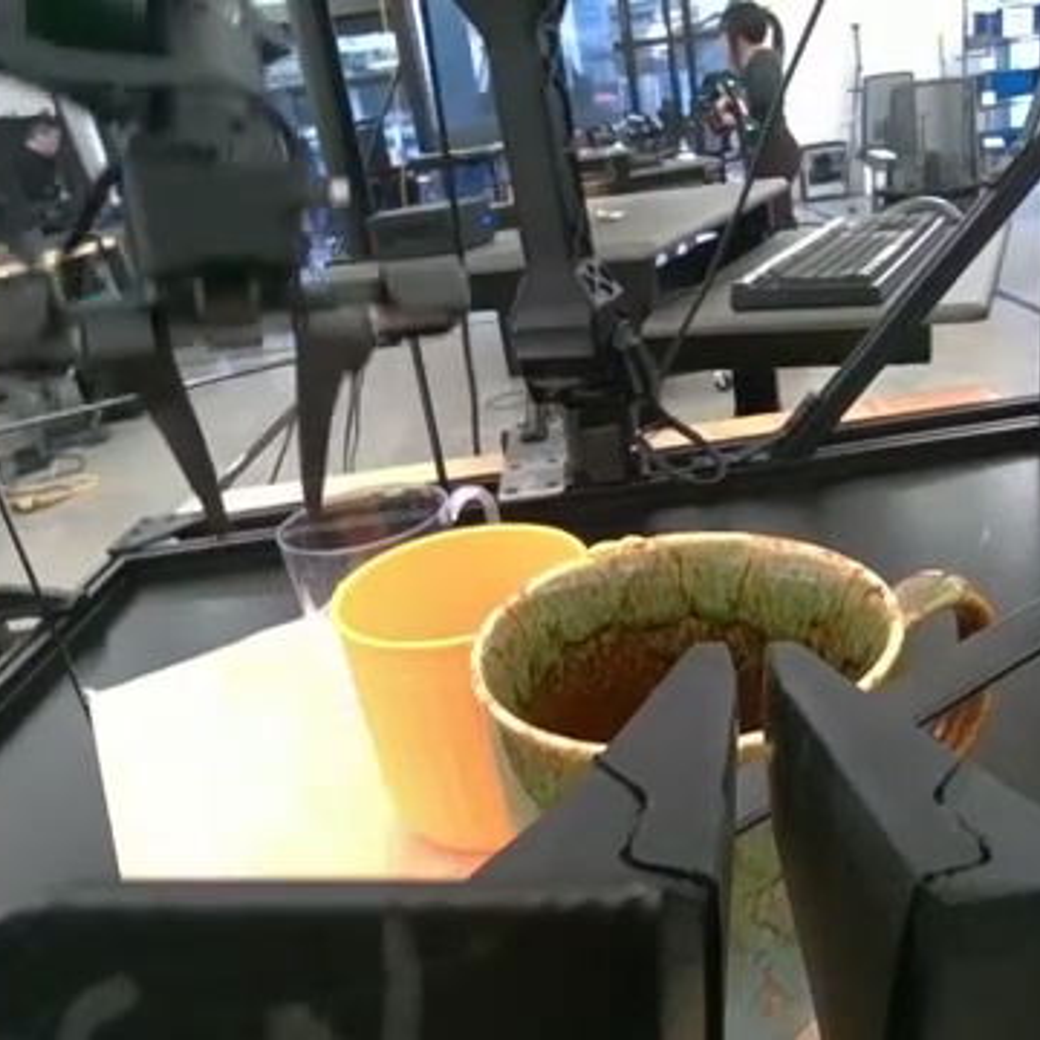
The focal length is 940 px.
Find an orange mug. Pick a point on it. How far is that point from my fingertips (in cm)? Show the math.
Where the fingertips would meet: pixel (750, 691), depth ≈ 11.0 cm
Orange mug: pixel (414, 602), depth ≈ 33.7 cm
Ahead = object depth − fingertip depth = 33.7 − 11.0 = 22.7 cm
Right of the fingertips ≈ -10.0 cm
Down from the fingertips ≈ 0.8 cm
Straight-line distance = √(ahead² + right² + down²) = √(22.7² + (-10.0)² + 0.8²) = 24.8 cm
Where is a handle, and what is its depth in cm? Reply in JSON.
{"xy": [934, 593], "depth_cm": 25.0}
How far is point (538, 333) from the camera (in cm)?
64.9
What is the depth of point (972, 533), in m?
0.594
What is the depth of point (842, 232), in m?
1.186
